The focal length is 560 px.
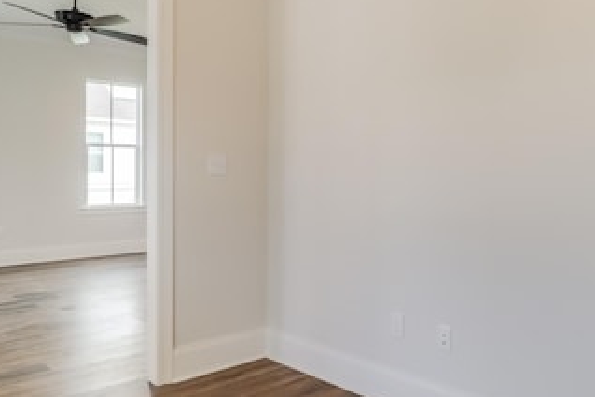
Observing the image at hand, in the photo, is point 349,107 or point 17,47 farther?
point 17,47

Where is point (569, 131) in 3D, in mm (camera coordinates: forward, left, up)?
(2033, -1042, 257)

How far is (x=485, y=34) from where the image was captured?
2.32 meters

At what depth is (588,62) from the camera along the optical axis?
198 centimetres

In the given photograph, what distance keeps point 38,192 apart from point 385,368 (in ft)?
19.3

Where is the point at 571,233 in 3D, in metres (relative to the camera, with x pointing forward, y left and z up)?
(2.04, -1.05, -0.14)

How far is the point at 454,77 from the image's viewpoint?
8.02 ft

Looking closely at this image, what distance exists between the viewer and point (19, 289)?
583 centimetres

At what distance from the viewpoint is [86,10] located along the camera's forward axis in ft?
19.7

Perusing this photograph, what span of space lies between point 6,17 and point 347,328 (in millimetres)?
5520

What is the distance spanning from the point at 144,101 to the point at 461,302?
6718 mm

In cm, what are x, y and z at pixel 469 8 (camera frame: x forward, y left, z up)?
(237, -75, 82)

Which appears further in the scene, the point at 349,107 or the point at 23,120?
the point at 23,120

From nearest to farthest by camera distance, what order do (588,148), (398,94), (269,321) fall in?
(588,148) < (398,94) < (269,321)

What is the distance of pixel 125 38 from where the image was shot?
554 centimetres

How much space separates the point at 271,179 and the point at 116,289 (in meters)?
2.94

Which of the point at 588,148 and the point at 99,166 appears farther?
the point at 99,166

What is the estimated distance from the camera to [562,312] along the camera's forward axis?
2.07 meters

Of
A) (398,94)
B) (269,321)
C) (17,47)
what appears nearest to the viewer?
(398,94)

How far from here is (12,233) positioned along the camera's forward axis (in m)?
7.26

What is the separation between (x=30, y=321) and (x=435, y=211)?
3.48 metres

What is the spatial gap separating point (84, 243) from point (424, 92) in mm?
6235

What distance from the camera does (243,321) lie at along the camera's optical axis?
3.47 meters
